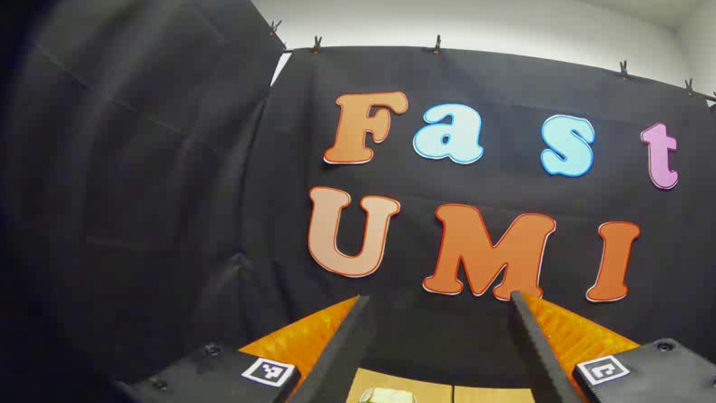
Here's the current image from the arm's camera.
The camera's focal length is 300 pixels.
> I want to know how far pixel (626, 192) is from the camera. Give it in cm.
58.0 centimeters
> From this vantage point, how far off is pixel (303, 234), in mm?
975 millimeters
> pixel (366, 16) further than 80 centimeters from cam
yep
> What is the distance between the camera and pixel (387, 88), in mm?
981 millimeters
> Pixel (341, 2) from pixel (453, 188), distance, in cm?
252.3 centimeters
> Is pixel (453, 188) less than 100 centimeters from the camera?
yep
